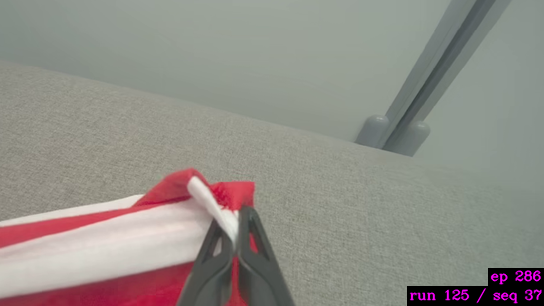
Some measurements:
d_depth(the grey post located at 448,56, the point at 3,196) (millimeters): 313
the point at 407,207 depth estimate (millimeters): 225
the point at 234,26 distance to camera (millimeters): 497
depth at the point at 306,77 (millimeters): 534
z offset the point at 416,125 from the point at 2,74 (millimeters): 291
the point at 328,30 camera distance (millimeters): 478
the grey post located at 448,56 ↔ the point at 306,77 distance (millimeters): 204
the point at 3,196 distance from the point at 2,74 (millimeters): 170
